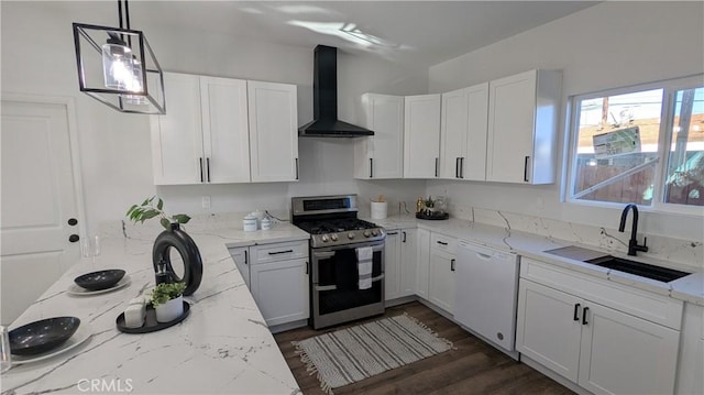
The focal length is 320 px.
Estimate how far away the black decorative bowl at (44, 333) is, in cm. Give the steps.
Endpoints: (9, 343), (80, 323)
True span ~ 26.8 cm
Span in the image = sqrt((80 - 9)**2 + (343 - 323)**2) = 74 px
Distance = focal length * true span / span in the image = 320 * 26.8 / 74 = 115.9 cm
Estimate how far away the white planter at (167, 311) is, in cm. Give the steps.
Endpoints: (155, 316), (183, 305)
True span ~ 12.0 cm
Span in the image = sqrt((183 - 155)**2 + (316 - 305)**2) = 30 px
Distance = focal length * true span / span in the image = 320 * 12.0 / 30 = 128.0 cm
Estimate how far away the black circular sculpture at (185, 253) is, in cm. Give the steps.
Endpoints: (183, 230), (184, 295)
True span ~ 30.8 cm
Span in the image = sqrt((184 - 183)**2 + (295 - 230)**2) = 65 px
Distance = focal length * true span / span in the image = 320 * 30.8 / 65 = 151.6 cm
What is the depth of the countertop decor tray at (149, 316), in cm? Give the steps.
Endpoints: (116, 325), (190, 310)
True span ~ 30.1 cm
Span in the image = sqrt((190 - 116)**2 + (325 - 310)**2) = 76 px
Distance = focal length * true span / span in the image = 320 * 30.1 / 76 = 126.7 cm
